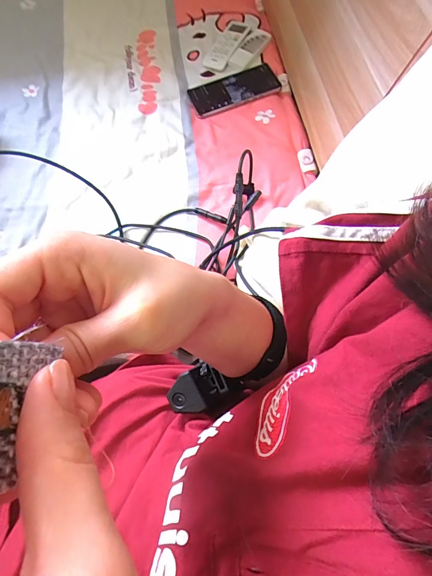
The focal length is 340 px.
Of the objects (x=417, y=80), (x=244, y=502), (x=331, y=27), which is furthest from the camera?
(x=331, y=27)

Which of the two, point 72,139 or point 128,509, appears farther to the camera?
point 72,139

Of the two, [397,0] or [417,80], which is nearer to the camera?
[417,80]

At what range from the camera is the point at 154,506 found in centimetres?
21.9

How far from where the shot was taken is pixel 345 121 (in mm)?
483

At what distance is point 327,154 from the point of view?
52.6cm

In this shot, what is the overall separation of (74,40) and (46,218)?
44.3cm

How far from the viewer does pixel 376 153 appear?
1.120 feet

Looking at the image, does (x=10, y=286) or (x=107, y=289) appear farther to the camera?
(x=107, y=289)

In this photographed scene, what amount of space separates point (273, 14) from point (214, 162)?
39.5cm

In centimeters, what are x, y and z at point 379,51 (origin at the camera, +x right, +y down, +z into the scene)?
(19.6, -28.5, 41.4)

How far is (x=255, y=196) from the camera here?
47.9cm

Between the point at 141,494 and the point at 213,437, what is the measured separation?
0.07 m

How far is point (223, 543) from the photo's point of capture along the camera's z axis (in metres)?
0.17

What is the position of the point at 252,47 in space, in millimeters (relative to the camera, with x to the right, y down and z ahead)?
(71, -467, 668)

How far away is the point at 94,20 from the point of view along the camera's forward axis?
2.398ft

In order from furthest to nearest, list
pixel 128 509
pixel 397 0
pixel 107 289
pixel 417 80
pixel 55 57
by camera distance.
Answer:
pixel 55 57
pixel 397 0
pixel 417 80
pixel 128 509
pixel 107 289

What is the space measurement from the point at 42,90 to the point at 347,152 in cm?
62.6

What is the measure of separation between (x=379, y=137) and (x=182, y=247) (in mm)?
295

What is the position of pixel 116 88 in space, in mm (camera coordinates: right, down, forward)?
(-192, -386, 666)

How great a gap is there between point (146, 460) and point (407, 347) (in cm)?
19.6

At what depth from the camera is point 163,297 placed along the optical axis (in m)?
0.14

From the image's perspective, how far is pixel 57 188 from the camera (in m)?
0.54
